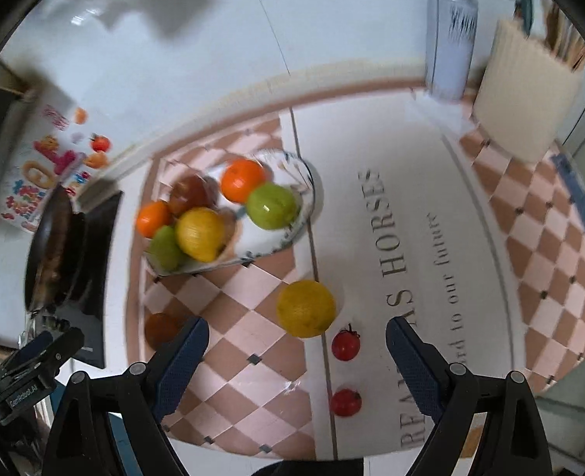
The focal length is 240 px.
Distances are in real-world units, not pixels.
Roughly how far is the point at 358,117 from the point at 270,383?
39.5cm

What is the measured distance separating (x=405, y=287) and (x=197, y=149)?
42.3 centimetres

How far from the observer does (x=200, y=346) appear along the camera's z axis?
9.3cm

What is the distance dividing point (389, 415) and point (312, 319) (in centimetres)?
14.2

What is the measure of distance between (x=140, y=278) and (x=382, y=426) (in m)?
0.413

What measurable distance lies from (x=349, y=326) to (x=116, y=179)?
0.639m

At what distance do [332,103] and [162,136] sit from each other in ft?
1.154

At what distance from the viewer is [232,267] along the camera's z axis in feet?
0.988

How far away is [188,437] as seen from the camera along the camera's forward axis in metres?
0.225

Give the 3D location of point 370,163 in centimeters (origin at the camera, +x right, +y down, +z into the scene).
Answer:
(10.5, -10.2, 30.2)

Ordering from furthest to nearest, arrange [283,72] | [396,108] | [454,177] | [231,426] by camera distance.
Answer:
[283,72], [396,108], [454,177], [231,426]

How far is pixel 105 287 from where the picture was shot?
14.57 inches

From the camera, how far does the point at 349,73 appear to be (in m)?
0.352

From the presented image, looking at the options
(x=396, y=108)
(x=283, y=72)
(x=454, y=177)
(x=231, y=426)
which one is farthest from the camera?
(x=283, y=72)

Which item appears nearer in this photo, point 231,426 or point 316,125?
point 231,426

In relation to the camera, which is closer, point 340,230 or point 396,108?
point 340,230

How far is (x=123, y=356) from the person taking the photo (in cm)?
30.2

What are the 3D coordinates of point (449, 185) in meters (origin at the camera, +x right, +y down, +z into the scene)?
(0.205, -0.072, 0.259)

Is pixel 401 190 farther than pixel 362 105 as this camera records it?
No

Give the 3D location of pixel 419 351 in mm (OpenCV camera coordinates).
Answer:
(48, 43, 74)

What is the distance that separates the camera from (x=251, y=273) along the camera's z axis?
290 mm

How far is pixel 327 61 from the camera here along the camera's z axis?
0.337 metres

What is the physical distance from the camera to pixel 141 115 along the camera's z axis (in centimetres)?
37.2
